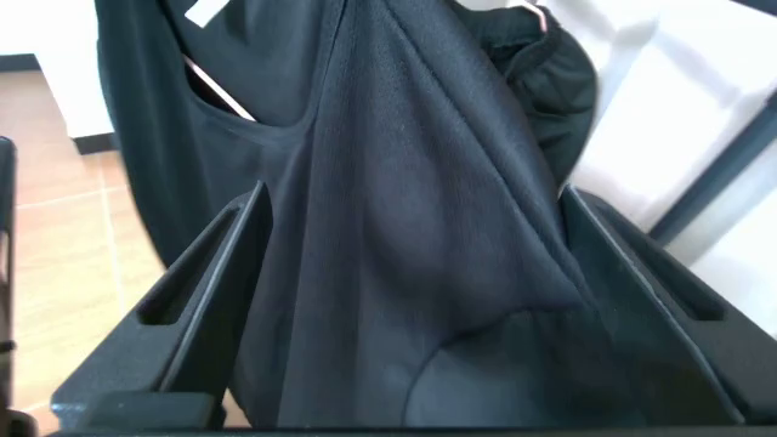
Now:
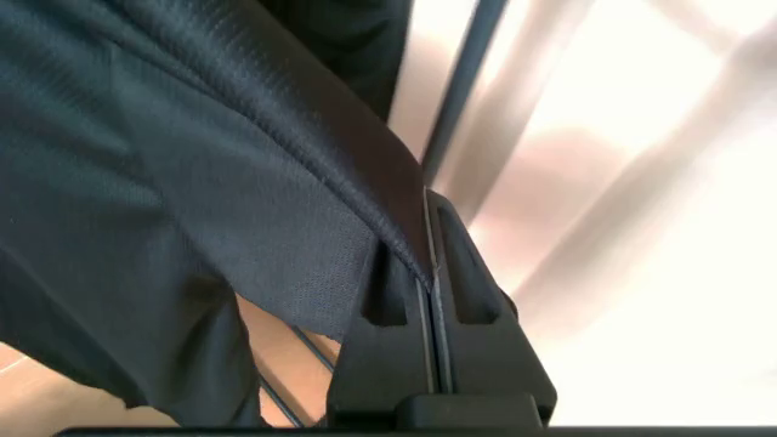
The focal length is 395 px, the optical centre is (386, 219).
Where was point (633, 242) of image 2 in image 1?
out of view
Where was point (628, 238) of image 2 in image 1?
out of view
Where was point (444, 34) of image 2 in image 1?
[628, 158]
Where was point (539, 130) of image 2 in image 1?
[719, 262]
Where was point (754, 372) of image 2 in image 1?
out of view
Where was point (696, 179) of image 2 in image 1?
out of view
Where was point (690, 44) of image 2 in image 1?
out of view
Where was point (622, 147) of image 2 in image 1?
out of view
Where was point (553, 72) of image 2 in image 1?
[747, 214]
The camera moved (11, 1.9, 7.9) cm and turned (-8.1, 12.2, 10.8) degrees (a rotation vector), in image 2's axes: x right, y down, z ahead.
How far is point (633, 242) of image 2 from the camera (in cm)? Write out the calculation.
Match in image 1: out of view, so can't triangulate
Depth by eye: about 48.1 cm
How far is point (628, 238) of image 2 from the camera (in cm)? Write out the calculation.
Match in image 1: out of view, so can't triangulate
Depth by eye: about 48.6 cm
